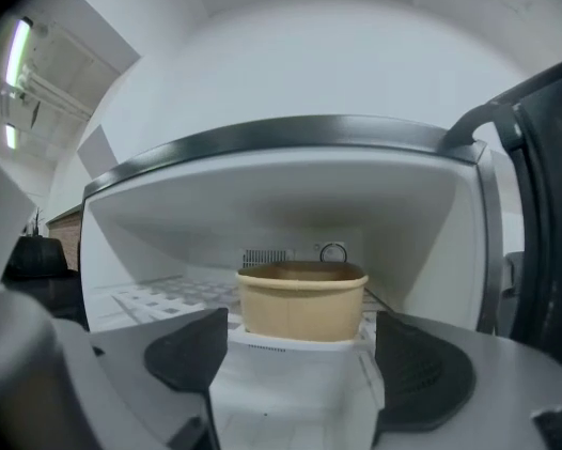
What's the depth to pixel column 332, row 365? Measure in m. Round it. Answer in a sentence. Its depth is about 0.22 meters.
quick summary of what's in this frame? A wide-angle wrist-cam view past two dark gripper fingers into an open, mostly empty white fridge with a tan container on its shelf.
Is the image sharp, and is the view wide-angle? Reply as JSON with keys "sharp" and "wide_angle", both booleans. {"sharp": false, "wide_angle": true}
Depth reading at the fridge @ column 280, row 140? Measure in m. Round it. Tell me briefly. 0.09 meters from the camera.
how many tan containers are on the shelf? just one
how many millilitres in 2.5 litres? 2500 ml
